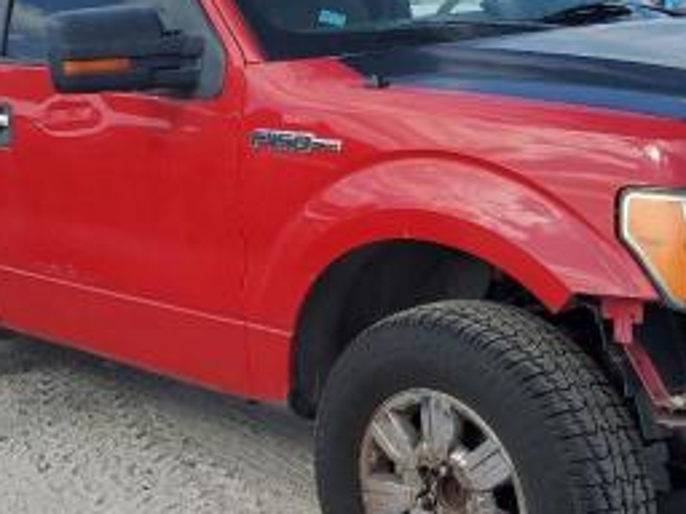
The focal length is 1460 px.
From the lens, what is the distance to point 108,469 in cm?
497

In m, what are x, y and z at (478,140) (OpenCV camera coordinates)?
(0.31, -0.27, 3.35)

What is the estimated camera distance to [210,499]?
4.68 meters

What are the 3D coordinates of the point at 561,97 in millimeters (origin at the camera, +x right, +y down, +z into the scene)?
(498, -364, 3337)

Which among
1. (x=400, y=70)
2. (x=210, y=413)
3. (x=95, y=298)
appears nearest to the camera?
(x=400, y=70)

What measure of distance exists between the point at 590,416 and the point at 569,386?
0.08 meters

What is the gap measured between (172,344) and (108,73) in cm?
87

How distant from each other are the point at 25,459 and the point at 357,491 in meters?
1.87

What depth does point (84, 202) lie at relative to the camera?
4424 millimetres

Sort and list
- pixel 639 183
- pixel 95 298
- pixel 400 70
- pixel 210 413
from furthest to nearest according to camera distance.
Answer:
pixel 210 413 > pixel 95 298 > pixel 400 70 > pixel 639 183

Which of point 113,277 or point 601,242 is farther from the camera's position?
point 113,277

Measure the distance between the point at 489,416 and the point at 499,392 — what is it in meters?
0.07

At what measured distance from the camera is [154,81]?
155 inches

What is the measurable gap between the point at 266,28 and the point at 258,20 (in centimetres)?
4

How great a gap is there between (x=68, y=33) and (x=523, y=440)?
1.55 meters

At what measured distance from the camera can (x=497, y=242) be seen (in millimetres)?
3302

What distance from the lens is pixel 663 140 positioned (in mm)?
3062

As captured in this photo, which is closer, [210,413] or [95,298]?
[95,298]

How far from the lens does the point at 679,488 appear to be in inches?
139

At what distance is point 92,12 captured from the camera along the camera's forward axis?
3783 millimetres

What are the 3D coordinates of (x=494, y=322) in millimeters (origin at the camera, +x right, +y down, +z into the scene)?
(349, 151, 3368)

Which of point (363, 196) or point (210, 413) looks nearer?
point (363, 196)

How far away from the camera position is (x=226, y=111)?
12.8 ft
